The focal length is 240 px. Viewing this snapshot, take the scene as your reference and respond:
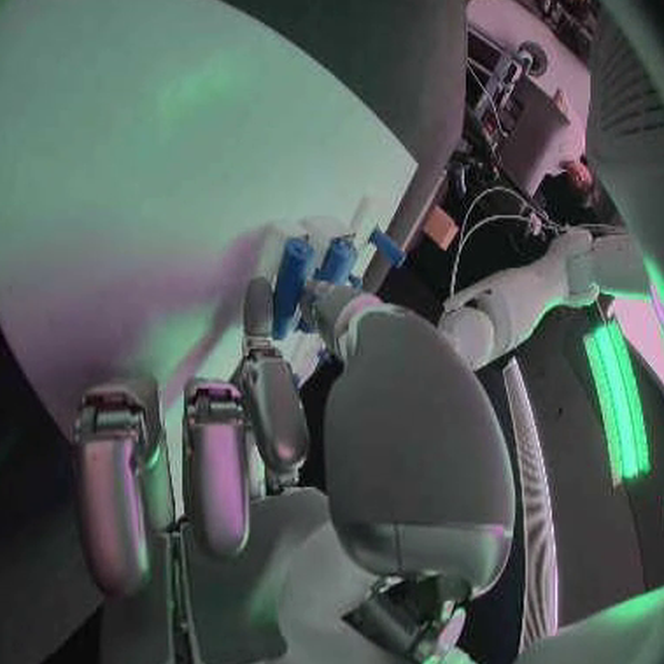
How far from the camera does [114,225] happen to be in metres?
0.05

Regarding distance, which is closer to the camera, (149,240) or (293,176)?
(149,240)

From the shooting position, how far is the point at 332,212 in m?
0.16

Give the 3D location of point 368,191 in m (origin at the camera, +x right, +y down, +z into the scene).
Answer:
(0.034, -0.099, 0.197)

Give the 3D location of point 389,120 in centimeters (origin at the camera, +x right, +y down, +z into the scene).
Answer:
(4.8, -13.2, 15.7)

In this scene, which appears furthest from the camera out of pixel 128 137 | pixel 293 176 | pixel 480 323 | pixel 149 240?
pixel 480 323

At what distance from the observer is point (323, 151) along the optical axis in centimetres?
11.5

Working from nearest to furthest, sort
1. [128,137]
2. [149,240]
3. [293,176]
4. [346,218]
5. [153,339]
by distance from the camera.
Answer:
[128,137]
[149,240]
[153,339]
[293,176]
[346,218]

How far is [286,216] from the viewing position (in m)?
0.12

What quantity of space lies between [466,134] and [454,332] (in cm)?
57.8

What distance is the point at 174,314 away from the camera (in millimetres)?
86

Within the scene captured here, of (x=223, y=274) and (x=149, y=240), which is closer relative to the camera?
(x=149, y=240)

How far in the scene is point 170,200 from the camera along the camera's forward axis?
0.200 ft

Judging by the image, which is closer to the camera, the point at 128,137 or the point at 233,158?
the point at 128,137

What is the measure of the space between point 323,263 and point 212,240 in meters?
0.07

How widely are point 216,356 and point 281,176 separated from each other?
92 mm

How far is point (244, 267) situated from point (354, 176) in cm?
10.0

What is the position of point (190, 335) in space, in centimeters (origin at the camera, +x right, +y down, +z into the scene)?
(-6.9, 0.0, 10.2)

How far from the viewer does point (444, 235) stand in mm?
1985

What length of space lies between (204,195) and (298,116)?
0.05 m

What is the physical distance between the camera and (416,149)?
9.96 inches

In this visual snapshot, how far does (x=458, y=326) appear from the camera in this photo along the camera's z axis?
1.149 feet
